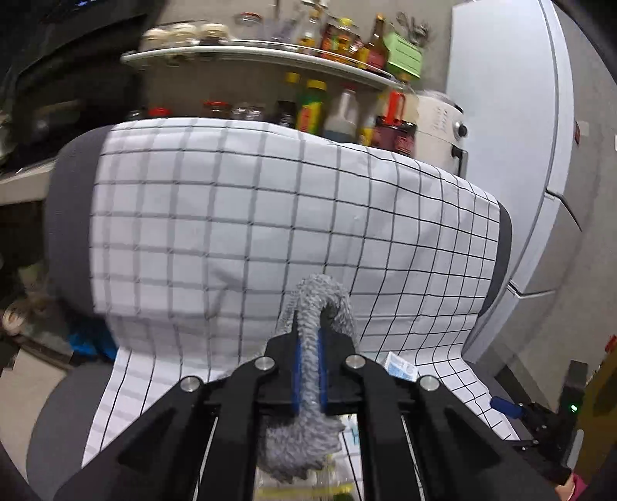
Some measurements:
- Of the spot at (482, 227) and the spot at (112, 181), which lies nearer to the camera?
- The spot at (112, 181) is closer to the camera.
- For this image, determine the depth of the spot at (261, 332).
- It's 29.9 centimetres away.
- Looking at this photo, what's the depth of the spot at (373, 210)?
- 28.7 centimetres.
